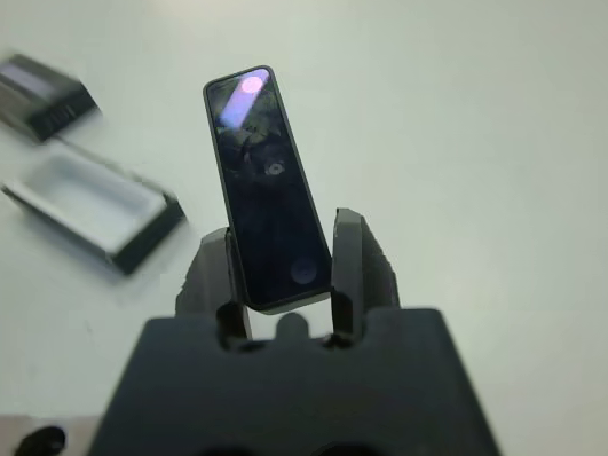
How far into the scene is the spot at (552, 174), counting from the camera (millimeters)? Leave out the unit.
216
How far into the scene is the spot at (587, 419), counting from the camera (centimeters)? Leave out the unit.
13.5
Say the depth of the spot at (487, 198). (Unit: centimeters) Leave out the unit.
20.7
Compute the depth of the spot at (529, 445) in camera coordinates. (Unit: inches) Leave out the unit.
5.2
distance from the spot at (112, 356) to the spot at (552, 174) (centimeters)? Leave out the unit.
27.4
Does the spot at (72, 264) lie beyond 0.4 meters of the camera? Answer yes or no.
no
